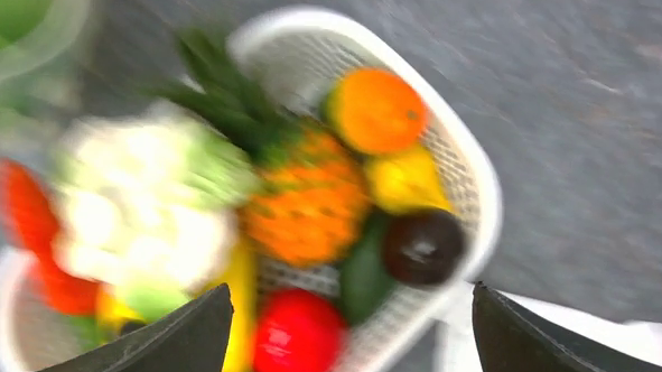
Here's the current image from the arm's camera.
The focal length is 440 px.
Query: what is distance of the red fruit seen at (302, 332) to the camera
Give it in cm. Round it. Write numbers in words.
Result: thirty-three centimetres
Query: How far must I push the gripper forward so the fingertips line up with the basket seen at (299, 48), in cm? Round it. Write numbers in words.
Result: twenty-five centimetres
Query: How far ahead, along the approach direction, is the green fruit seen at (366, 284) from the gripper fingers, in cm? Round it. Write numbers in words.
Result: twelve centimetres
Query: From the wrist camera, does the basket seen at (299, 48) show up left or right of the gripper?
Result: left
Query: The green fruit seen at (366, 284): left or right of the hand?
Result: right
